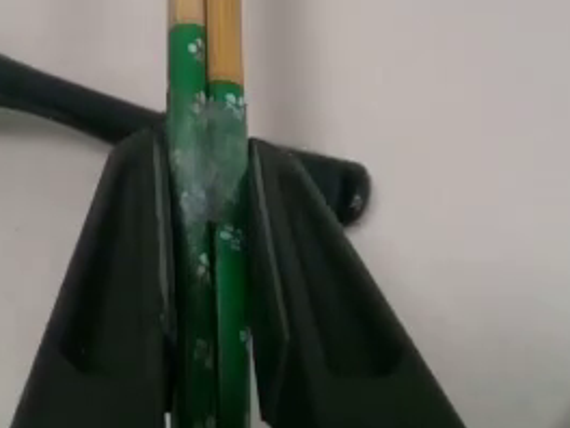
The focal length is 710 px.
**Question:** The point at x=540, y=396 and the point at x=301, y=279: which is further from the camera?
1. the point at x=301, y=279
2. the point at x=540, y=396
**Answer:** 2. the point at x=540, y=396

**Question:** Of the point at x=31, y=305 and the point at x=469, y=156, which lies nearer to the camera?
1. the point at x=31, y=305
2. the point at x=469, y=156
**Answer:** 1. the point at x=31, y=305

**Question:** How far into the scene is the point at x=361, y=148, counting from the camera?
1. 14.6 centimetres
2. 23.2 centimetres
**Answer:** 2. 23.2 centimetres

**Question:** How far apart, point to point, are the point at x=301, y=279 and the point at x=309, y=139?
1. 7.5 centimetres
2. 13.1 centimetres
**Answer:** 2. 13.1 centimetres

